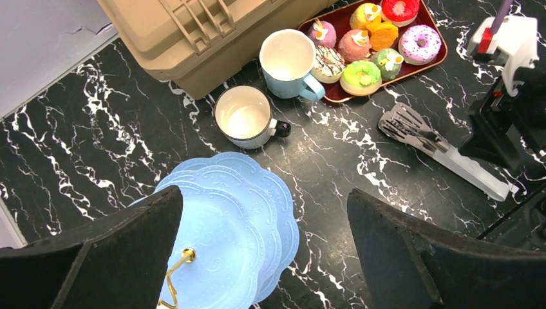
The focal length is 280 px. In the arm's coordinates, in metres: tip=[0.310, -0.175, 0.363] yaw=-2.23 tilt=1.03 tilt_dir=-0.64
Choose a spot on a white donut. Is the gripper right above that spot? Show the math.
White donut: pixel (328, 67)
Going straight down, the gripper lands at: (273, 196)
Offset right in the image ~ 0.095 m
Offset up in the image ~ 0.215 m
Image right, in the arm's axes = (cos(yaw), sin(yaw)) = (cos(-2.23), sin(-2.23)) = (-0.612, -0.790)
Image up, in the arm's axes = (-sin(yaw), cos(yaw)) = (0.790, -0.612)
Move = offset right * image right + offset up * image up = 0.095 * (-0.612, -0.790) + 0.215 * (0.790, -0.612) = (0.112, -0.207) m
New position = tip + move = (0.310, -0.175) + (0.112, -0.207) = (0.422, -0.382) m
Length of the move = sqrt(0.112**2 + (-0.207)**2) = 0.235 m
Lined up (within 0.02 m)? 0.235 >= 0.02, so no
